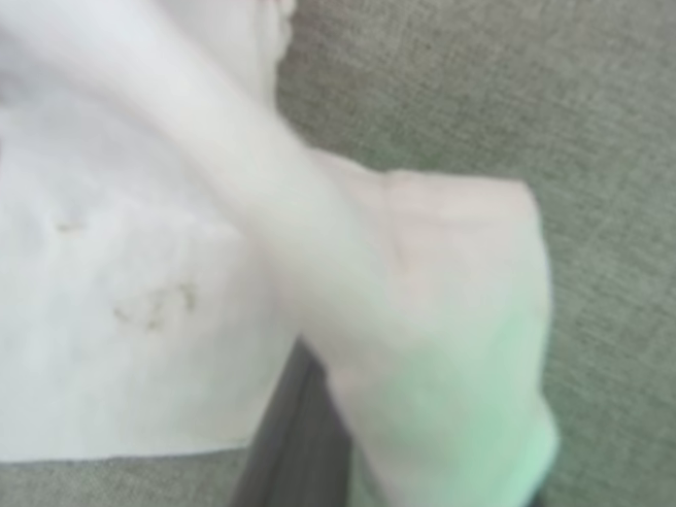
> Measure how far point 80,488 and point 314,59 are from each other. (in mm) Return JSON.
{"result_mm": 97}
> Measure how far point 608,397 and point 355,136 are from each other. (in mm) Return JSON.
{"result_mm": 75}
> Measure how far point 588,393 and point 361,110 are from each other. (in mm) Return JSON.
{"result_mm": 74}
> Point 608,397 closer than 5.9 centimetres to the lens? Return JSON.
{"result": false}
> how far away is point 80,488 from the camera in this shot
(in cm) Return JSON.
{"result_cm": 10.9}
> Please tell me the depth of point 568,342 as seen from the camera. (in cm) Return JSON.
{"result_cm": 9.9}
